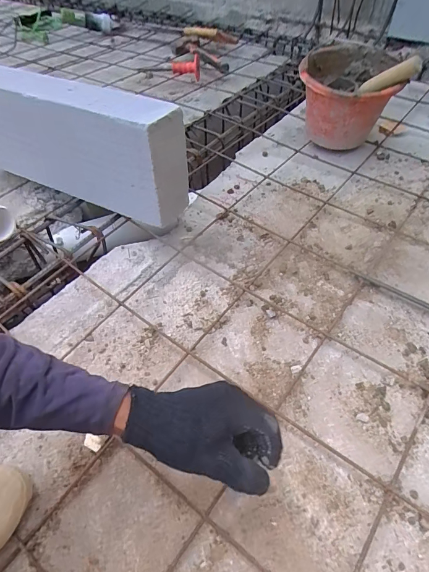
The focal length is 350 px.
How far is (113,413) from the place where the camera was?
11.57 inches

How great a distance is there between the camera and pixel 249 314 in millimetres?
612

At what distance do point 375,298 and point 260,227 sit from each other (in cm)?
27.2

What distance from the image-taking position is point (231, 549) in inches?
15.85

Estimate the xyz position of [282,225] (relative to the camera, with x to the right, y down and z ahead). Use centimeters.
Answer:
(14.5, -12.9, 75.5)

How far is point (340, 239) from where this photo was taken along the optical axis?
72.5cm

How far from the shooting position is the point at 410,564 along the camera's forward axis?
0.387 meters

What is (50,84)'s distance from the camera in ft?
2.501

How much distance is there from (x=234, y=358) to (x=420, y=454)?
277 millimetres

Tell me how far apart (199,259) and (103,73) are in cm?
139.1

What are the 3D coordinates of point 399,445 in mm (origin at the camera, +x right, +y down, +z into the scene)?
(244, 211, 464)

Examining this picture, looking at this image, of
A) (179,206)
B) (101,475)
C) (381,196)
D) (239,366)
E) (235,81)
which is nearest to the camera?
(101,475)

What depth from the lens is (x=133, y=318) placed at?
2.034 ft

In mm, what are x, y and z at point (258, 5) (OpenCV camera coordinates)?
(251, -1617, 2022)

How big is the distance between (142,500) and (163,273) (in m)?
0.379

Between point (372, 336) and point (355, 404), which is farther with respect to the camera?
point (372, 336)

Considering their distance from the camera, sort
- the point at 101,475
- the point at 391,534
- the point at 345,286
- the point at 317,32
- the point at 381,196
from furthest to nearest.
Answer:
the point at 317,32 > the point at 381,196 > the point at 345,286 > the point at 101,475 > the point at 391,534

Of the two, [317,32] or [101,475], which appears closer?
[101,475]

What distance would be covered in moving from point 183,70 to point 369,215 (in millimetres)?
1074

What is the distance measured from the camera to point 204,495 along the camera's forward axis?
17.17 inches

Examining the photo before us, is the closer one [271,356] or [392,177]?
[271,356]

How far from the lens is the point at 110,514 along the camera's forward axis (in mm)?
431

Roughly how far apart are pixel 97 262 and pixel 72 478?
1.325ft
